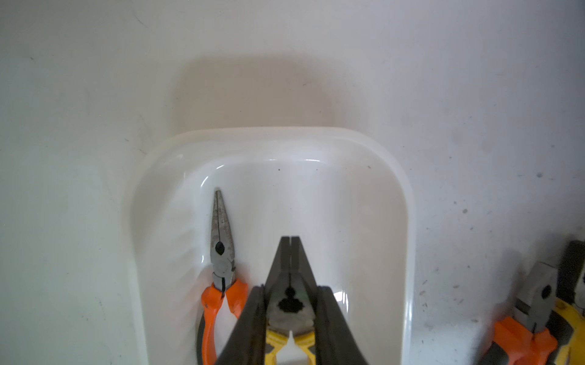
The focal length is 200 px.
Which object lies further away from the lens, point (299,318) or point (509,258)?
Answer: point (509,258)
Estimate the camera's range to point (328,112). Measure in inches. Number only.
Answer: 6.6
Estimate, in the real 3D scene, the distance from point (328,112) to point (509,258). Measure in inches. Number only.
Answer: 8.3
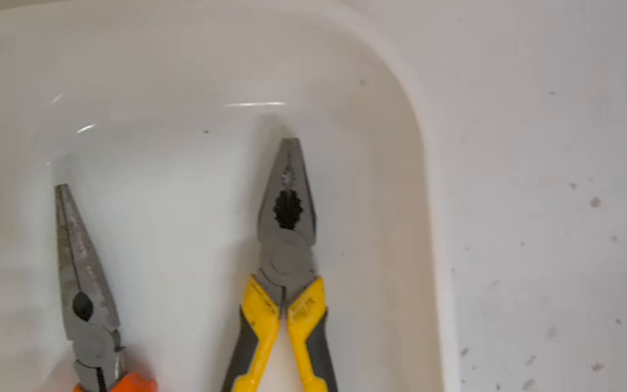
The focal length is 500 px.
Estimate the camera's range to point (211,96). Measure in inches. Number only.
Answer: 8.3
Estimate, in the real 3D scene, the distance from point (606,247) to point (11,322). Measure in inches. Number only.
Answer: 10.0
